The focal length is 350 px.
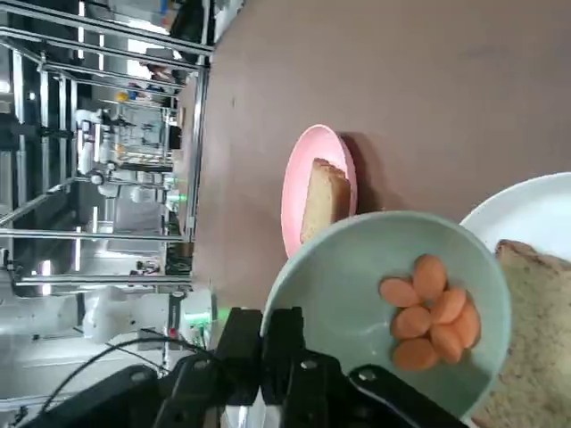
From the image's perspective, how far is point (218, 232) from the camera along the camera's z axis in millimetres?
1223

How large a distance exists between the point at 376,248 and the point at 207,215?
137.8 cm

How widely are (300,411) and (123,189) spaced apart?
11.289 feet

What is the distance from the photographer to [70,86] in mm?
3555

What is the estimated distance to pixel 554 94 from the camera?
204mm

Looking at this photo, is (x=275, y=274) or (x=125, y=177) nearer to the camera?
(x=275, y=274)

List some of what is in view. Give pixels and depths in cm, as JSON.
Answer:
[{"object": "pale green bowl", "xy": [357, 294], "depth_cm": 17.4}]

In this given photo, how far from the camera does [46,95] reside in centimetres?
345.0

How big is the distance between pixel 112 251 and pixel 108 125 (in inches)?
94.87

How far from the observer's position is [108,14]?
4.840 metres

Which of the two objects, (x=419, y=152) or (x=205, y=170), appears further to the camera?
(x=205, y=170)

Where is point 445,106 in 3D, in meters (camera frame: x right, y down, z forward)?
(0.129, -0.092, 0.282)

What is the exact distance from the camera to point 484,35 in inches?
9.91

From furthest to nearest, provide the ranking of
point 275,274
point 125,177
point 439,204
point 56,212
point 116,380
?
point 56,212 > point 125,177 > point 275,274 > point 439,204 > point 116,380

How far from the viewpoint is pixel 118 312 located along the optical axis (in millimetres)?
1073

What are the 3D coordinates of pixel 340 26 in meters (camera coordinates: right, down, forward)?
(0.070, -0.259, 0.463)

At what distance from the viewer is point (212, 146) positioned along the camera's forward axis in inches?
57.63

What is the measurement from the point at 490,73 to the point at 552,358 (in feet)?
0.621
